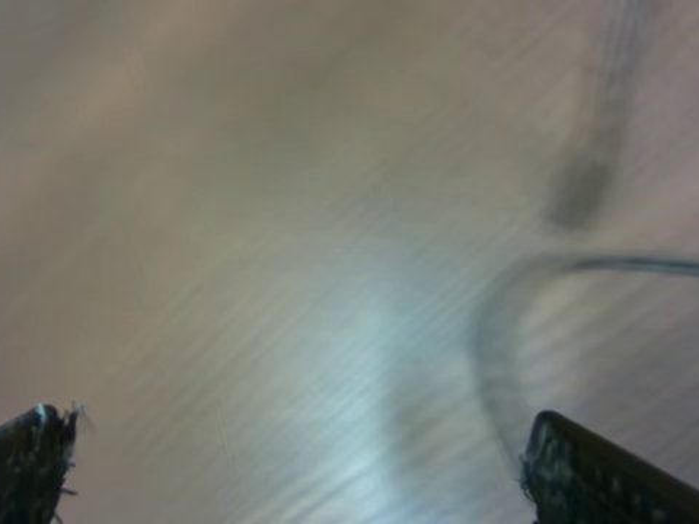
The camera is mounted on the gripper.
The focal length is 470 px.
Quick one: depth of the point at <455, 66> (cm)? Approx. 28.4 cm
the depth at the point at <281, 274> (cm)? Approx. 28.7 cm
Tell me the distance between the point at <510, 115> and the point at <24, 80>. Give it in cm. Approx. 37.1 cm
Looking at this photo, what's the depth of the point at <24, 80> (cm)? Approx. 35.9 cm
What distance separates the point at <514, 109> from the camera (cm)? Approx. 26.8 cm
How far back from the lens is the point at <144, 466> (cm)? Approx. 28.4 cm
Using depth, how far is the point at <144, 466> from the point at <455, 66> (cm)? Approx. 30.9 cm
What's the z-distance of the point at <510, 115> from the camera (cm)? Approx. 26.8 cm
